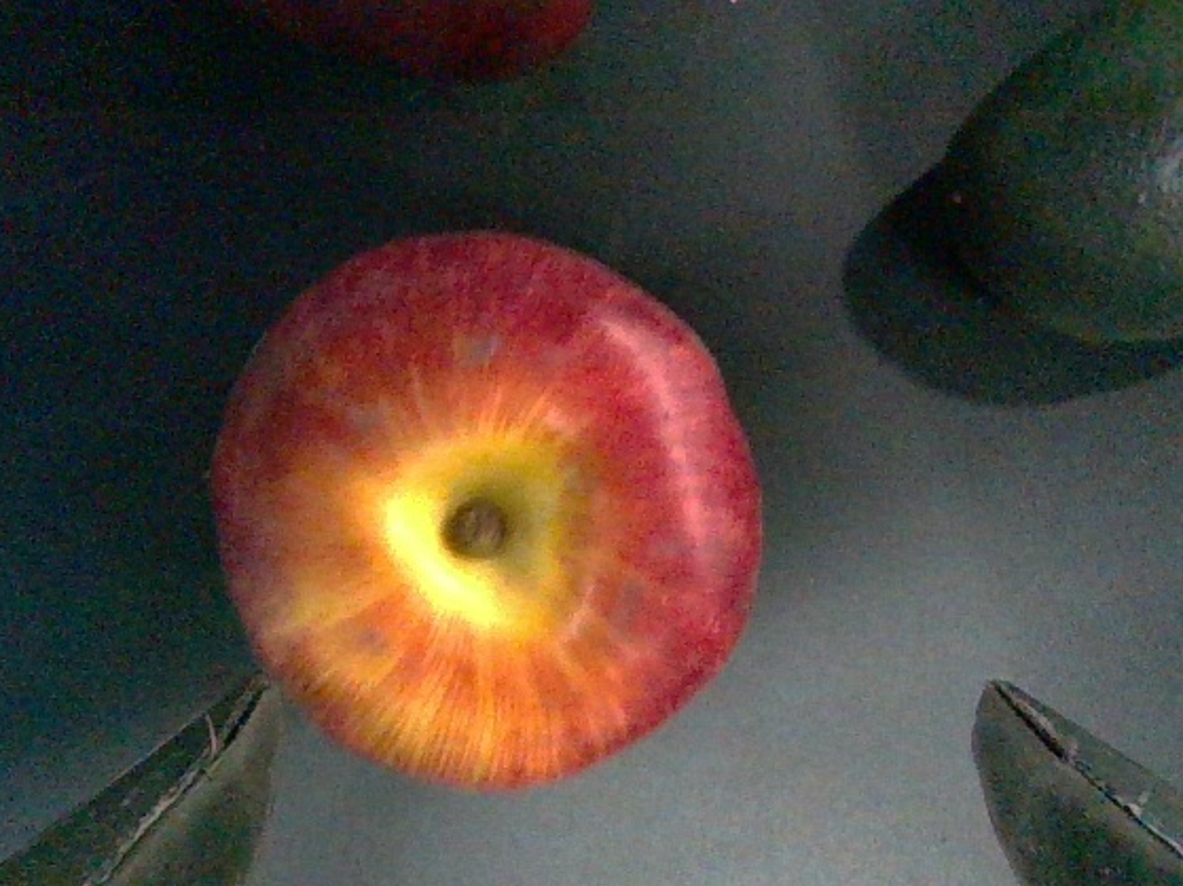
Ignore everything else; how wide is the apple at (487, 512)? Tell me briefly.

My estimate is 6.9 centimeters.

